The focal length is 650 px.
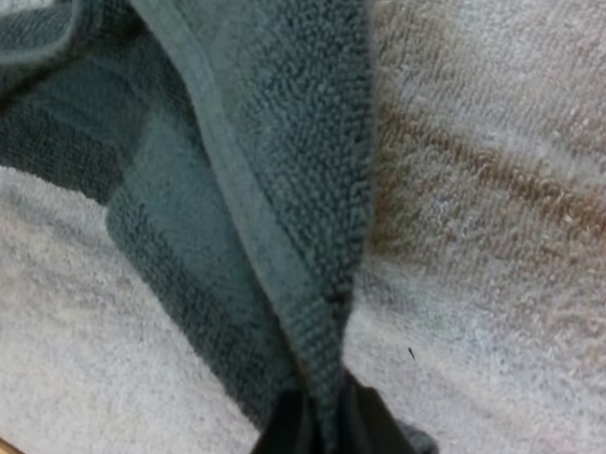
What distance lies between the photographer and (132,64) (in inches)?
7.11

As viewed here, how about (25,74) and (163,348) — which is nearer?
(25,74)

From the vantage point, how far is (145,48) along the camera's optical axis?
0.578 feet

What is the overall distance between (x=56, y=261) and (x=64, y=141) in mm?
90

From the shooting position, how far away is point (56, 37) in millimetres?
181

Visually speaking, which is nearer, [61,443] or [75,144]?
[75,144]

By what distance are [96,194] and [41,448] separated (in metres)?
0.157

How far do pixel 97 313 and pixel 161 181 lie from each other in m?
0.117

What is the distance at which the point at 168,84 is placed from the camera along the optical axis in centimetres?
17.4

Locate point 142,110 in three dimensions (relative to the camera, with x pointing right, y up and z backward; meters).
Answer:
(-0.044, 0.032, -0.182)

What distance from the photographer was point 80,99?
7.39 inches

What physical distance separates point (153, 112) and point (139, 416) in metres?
0.142

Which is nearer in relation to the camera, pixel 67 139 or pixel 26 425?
pixel 67 139

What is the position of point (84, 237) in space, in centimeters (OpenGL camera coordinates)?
(-8.6, -0.4, -25.9)

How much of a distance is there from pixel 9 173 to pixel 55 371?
101 mm

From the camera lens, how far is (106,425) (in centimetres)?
27.6

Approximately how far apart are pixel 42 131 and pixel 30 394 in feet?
0.485

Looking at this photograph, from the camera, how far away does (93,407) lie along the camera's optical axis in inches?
10.92

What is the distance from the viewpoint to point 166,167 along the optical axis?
0.170 meters

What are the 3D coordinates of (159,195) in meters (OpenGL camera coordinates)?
(-0.037, 0.008, -0.168)

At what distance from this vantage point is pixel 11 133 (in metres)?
0.198
